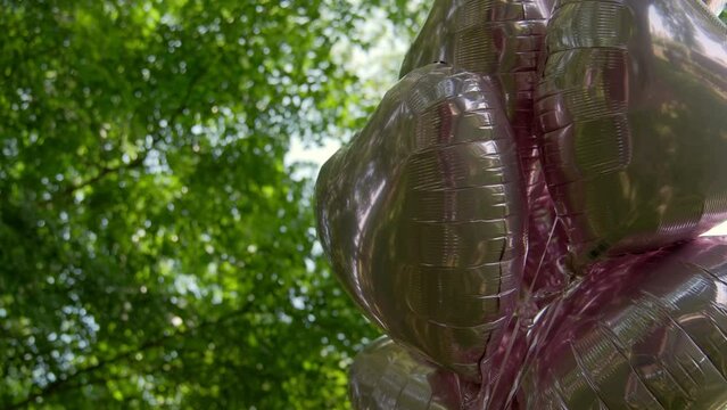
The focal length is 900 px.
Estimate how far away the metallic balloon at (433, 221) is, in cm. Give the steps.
Edges: (439, 62), (439, 366)
Physical span ~ 37.2 cm
Span in pixels = 366 - 62 = 304 px
Distance from the camera = focal length * physical span / span in pixels = 900 * 37.2 / 304 = 110.1 cm
